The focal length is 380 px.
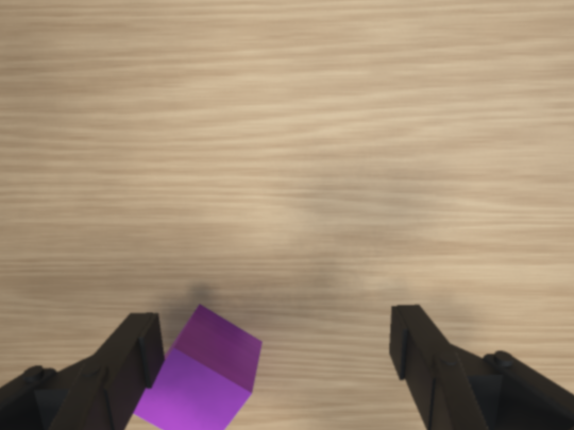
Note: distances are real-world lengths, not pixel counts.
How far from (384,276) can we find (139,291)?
0.388 ft

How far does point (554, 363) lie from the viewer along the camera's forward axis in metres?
0.187

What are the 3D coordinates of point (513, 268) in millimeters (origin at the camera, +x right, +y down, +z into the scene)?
(106, 25, 175)

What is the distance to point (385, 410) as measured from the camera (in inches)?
7.80

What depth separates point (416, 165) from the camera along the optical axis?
6.53 inches

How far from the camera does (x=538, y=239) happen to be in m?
0.171

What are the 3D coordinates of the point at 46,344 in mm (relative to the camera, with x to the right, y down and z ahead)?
(-122, 66, 199)

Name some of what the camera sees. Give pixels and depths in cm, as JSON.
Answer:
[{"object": "cube", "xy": [202, 380], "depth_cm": 15.6}]

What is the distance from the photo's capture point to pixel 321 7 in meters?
0.152

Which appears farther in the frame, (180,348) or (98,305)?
(98,305)

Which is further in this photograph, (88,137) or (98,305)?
(98,305)

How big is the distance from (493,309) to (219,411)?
0.134 m

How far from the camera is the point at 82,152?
0.567 ft

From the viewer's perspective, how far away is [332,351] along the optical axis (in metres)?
0.191

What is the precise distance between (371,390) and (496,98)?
15.1 cm

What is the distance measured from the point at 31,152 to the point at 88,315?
82 millimetres

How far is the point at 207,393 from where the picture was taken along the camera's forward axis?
6.19 inches
